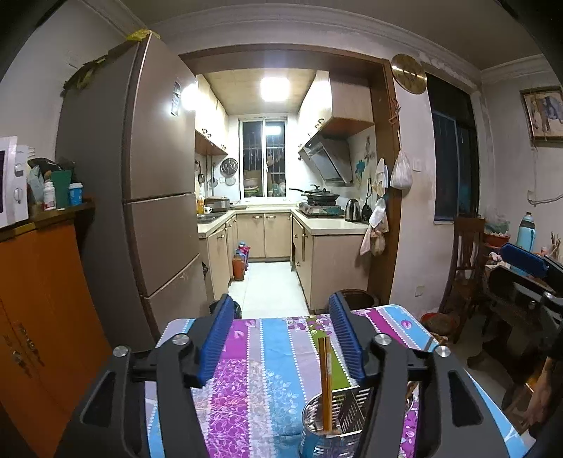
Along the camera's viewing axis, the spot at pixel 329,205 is 220 centimeters out.
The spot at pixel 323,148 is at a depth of 203 centimeters.
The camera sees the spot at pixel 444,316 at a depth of 137 centimeters.
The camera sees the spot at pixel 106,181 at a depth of 57 centimeters.
